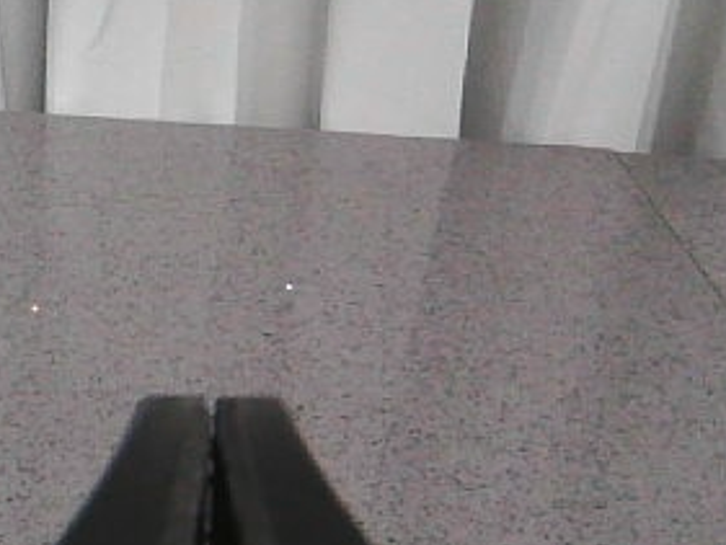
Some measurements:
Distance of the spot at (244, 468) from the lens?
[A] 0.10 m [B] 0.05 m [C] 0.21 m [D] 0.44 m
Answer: A
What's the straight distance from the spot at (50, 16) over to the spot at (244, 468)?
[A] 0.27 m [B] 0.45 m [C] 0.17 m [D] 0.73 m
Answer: D
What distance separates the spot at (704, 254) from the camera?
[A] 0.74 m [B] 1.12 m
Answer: A
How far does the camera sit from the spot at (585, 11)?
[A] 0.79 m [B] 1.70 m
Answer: A
